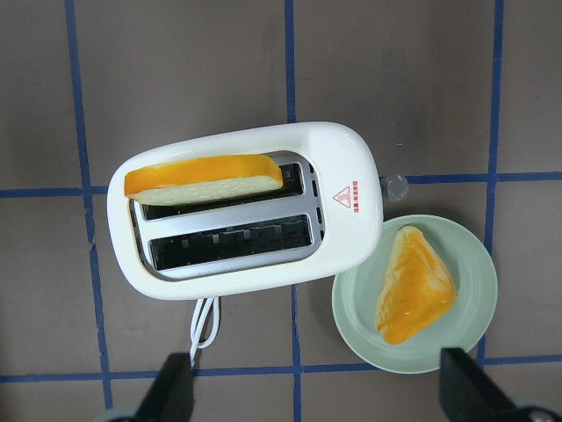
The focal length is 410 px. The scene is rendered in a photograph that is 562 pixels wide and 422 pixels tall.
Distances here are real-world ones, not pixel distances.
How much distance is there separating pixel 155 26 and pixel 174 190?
0.283 meters

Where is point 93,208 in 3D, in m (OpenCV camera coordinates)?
(-0.226, -0.003, 0.488)

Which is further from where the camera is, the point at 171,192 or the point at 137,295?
the point at 137,295

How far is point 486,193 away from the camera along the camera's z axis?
0.492 metres

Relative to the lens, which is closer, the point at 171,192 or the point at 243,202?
the point at 171,192

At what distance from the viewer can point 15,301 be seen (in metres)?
0.506

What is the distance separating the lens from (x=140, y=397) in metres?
0.531

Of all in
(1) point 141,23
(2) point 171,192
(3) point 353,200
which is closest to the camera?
(2) point 171,192

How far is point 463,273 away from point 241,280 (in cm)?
31.0

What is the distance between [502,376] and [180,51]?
57.0 cm

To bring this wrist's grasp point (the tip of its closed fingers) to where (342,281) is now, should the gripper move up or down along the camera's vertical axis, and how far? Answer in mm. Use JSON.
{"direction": "down", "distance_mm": 28}

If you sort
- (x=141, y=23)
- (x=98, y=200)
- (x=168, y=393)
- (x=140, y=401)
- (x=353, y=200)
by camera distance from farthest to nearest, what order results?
(x=140, y=401)
(x=98, y=200)
(x=141, y=23)
(x=353, y=200)
(x=168, y=393)

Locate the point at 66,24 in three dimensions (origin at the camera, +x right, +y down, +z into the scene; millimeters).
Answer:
(-241, -208, 452)

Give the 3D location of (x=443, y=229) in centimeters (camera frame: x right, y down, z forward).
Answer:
(19.1, 2.2, 48.5)

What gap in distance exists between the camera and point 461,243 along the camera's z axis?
0.489m

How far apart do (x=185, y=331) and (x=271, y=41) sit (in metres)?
0.365

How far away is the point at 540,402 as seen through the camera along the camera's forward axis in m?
0.538

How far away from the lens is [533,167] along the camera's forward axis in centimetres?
48.7

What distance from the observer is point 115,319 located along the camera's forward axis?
1.683 feet

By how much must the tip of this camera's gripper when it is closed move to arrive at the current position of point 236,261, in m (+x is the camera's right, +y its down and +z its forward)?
(-0.049, -0.016, 0.173)

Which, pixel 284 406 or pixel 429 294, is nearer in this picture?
pixel 429 294

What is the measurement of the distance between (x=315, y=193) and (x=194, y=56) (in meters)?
0.241

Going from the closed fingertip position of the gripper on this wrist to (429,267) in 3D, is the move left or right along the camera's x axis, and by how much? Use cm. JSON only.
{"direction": "right", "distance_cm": 15.5}

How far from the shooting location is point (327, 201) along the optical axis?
323 millimetres

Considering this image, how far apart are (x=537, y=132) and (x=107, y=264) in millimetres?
540

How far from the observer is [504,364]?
20.84 inches

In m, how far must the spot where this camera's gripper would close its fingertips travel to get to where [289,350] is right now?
0.380
